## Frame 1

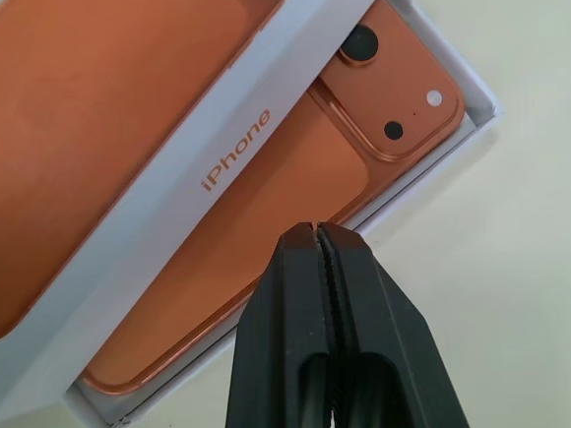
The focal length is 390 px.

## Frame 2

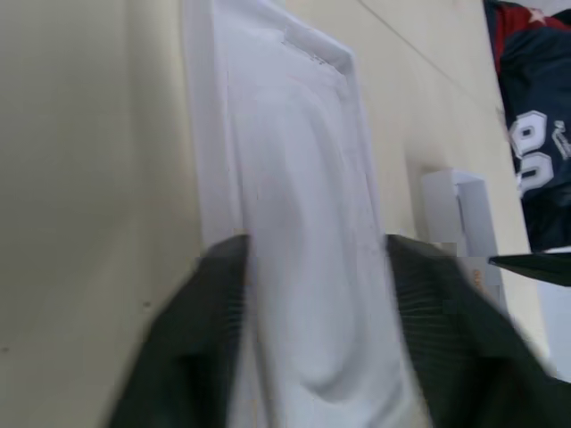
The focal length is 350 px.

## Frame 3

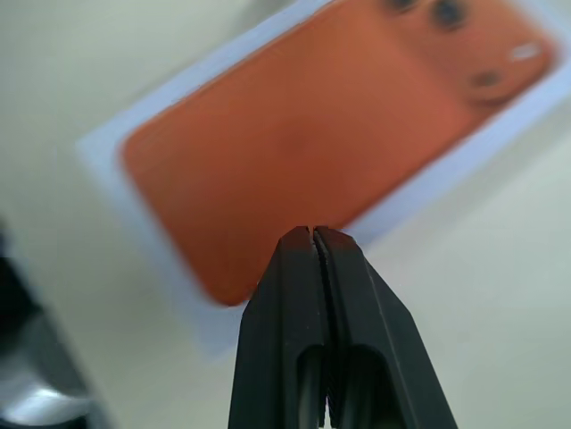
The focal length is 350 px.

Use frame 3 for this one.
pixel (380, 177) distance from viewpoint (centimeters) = 11
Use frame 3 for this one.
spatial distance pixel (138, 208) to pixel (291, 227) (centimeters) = 5
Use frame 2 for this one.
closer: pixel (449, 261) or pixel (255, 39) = pixel (449, 261)
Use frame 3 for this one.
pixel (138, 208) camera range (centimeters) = 11
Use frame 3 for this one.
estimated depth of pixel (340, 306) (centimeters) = 6
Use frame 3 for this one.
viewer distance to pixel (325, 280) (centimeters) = 7
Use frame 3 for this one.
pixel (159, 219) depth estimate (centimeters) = 11
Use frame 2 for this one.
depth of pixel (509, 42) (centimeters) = 78
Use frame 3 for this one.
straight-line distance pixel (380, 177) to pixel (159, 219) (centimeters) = 7
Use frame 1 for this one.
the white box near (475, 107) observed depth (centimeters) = 15
